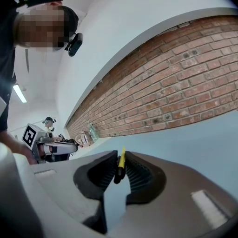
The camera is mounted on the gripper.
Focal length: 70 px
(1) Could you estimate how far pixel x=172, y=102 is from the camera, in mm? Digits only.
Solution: 396
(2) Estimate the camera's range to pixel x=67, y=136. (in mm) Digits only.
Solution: 3108
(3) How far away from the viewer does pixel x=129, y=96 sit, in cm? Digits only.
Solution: 58.2
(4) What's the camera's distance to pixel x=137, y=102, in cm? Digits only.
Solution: 55.5
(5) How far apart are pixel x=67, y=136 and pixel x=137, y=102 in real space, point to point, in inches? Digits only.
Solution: 152.8
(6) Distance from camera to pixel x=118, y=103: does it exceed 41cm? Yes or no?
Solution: Yes
